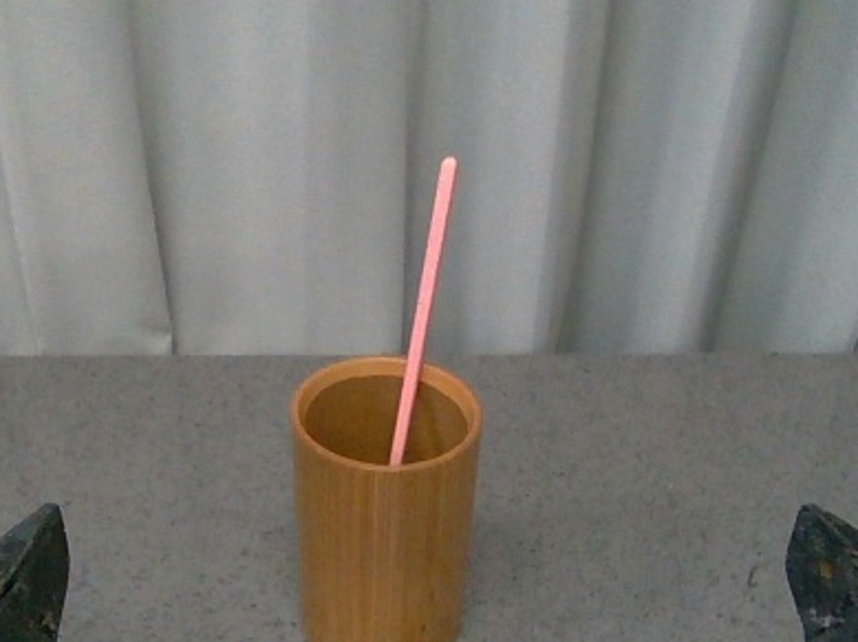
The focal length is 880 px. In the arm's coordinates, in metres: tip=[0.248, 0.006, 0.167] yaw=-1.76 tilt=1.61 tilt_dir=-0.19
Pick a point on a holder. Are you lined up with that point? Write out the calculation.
Holder: at (384, 554)
Going straight down, the gripper lands: below the picture
Gap right in the picture ~ 0.005 m
Gap up in the picture ~ 0.205 m
Picture right, in the arm's axes = (cos(yaw), sin(yaw)) = (cos(-1.76), sin(-1.76)) = (-0.188, -0.982)
Picture up, in the arm's axes = (-sin(yaw), cos(yaw)) = (0.982, -0.188)
Move = gap right * picture right + gap up * picture up = 0.005 * (-0.188, -0.982) + 0.205 * (0.982, -0.188) = (0.200, -0.043) m
New position = tip + move = (0.248, 0.006) + (0.200, -0.043) = (0.448, -0.037) m
Length of the move = sqrt(0.200**2 + (-0.043)**2) = 0.205 m
Lined up (within 0.02 m)? 0.205 >= 0.02, so no
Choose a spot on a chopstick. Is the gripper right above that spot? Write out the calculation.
Chopstick: at (422, 309)
Going straight down, the gripper lands: below the picture
Gap right in the picture ~ 0.025 m
Gap up in the picture ~ 0.280 m
Picture right, in the arm's axes = (cos(yaw), sin(yaw)) = (cos(-1.76), sin(-1.76)) = (-0.188, -0.982)
Picture up, in the arm's axes = (-sin(yaw), cos(yaw)) = (0.982, -0.188)
Move = gap right * picture right + gap up * picture up = 0.025 * (-0.188, -0.982) + 0.280 * (0.982, -0.188) = (0.270, -0.077) m
New position = tip + move = (0.248, 0.006) + (0.270, -0.077) = (0.518, -0.071) m
Length of the move = sqrt(0.270**2 + (-0.077)**2) = 0.281 m
Lined up (within 0.02 m)? 0.281 >= 0.02, so no
